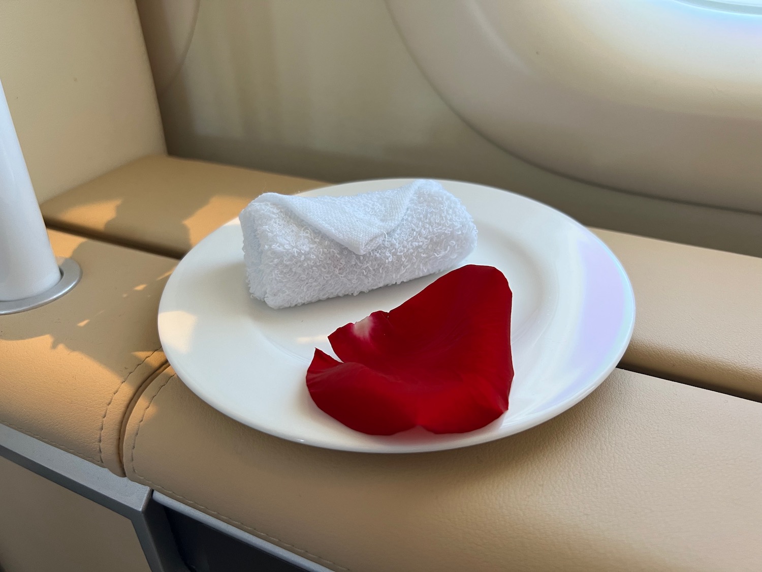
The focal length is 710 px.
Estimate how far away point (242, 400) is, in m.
0.217
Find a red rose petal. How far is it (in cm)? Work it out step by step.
Location: (423, 359)
Edge pixels: (319, 407), (510, 320)
Apparent size = sqrt((510 - 319)^2 + (407 - 320)^2) = 210 px
Actual size: about 6.6 cm
Depth = focal length * actual size / apparent size = 710 * 6.6 / 210 = 22.3 cm
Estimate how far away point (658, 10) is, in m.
0.364
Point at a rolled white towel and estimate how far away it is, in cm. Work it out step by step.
Location: (350, 241)
Edge pixels: (245, 257), (474, 225)
Apparent size = sqrt((474 - 245)^2 + (257 - 225)^2) = 231 px
Actual size: about 8.6 cm
Depth = focal length * actual size / apparent size = 710 * 8.6 / 231 = 26.4 cm
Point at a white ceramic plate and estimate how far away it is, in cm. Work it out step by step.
Location: (284, 339)
Edge pixels: (166, 351), (631, 301)
Apparent size = sqrt((631 - 166)^2 + (351 - 301)^2) = 468 px
Actual size: about 16.4 cm
Depth = focal length * actual size / apparent size = 710 * 16.4 / 468 = 24.9 cm
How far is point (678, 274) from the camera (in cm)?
30.3
